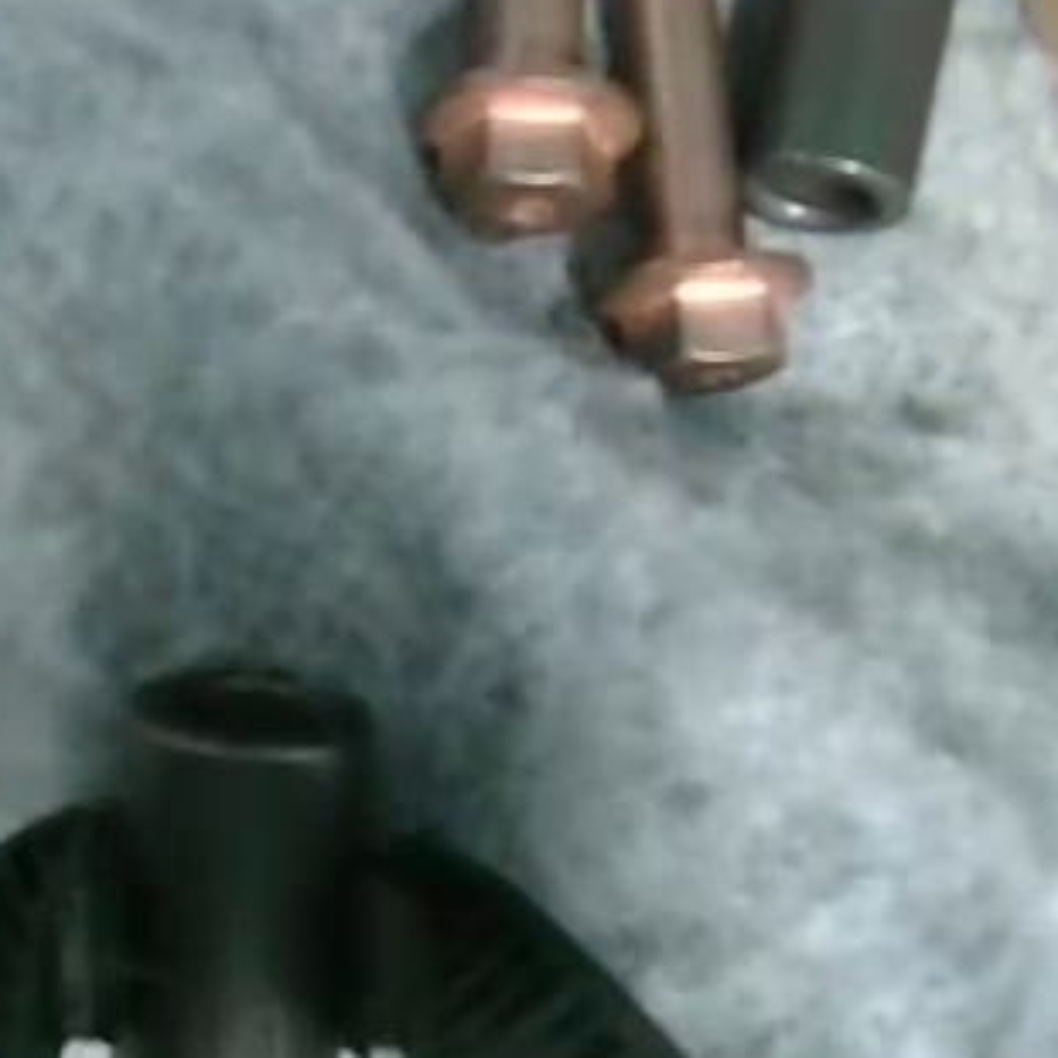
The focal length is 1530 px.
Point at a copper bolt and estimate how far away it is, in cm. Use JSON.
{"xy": [534, 131], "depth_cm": 14.2}
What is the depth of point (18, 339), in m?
0.143
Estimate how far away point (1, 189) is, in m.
0.144
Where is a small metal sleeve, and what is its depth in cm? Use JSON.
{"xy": [851, 63], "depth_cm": 14.7}
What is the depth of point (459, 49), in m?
0.155
